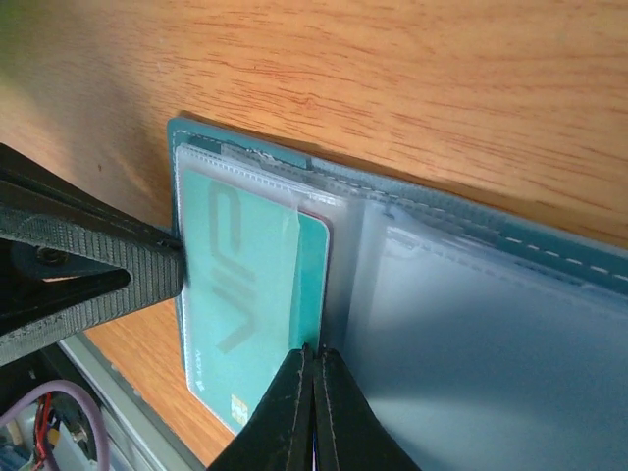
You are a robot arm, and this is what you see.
1. Is the robot hand farther right than the teal card @ (256, 252)? Write 1 for yes and 0 for no.
1
2. Moving the teal card @ (256, 252) so it sits at the card holder @ (474, 318): farther from the camera, or closer to the camera?
Closer
3. Which way in the frame, right or left, does the card holder @ (474, 318) need to be nudged to align with the gripper?
Left
